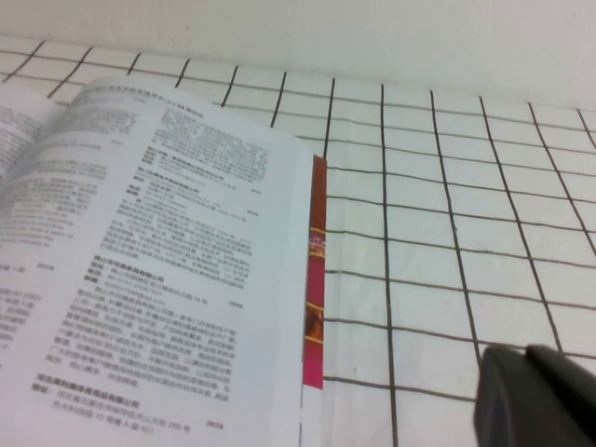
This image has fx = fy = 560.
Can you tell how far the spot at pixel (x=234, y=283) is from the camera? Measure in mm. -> about 315 mm
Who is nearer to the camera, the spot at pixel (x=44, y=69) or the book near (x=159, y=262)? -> the book near (x=159, y=262)
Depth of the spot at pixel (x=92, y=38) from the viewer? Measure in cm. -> about 55.7 cm
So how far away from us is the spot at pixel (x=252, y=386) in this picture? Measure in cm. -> about 26.7 cm
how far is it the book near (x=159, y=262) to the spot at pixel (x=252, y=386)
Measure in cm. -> about 9.2 cm
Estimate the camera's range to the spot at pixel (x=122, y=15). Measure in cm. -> about 53.9 cm
